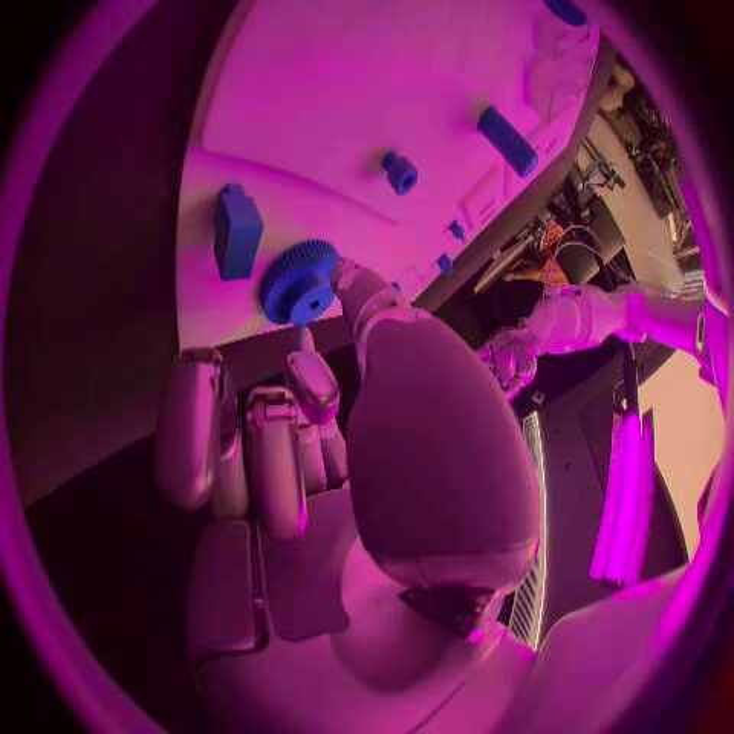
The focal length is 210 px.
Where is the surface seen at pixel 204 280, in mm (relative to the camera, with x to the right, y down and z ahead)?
(-80, -35, 84)

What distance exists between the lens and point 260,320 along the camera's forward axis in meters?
0.146

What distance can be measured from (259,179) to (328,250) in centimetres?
6.2

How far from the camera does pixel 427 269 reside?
29.7cm

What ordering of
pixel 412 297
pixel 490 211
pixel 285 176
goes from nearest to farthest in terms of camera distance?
pixel 285 176 → pixel 490 211 → pixel 412 297

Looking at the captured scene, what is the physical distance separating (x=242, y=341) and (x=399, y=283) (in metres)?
0.204

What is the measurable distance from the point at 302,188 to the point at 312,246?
0.036m

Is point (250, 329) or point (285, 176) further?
point (250, 329)

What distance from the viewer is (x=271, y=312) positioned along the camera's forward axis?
12.6cm

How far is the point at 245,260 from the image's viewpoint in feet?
0.215

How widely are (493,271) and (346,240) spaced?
5.503 feet

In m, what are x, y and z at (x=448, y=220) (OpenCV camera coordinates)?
(0.097, -0.131, 0.197)

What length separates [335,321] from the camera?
249mm

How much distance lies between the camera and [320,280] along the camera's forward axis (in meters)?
0.124

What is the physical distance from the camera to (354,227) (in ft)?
0.408

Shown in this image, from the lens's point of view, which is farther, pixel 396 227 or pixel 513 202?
pixel 513 202

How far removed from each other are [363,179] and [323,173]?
2.3cm

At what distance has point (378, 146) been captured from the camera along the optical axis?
72mm

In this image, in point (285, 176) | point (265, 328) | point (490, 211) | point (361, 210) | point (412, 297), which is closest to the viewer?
point (285, 176)

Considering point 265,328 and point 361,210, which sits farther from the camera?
point 265,328

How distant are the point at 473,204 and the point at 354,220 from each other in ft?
0.490

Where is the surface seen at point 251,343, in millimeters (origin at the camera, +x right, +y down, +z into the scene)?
(-100, -18, 173)

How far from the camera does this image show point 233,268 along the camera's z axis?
0.065 meters
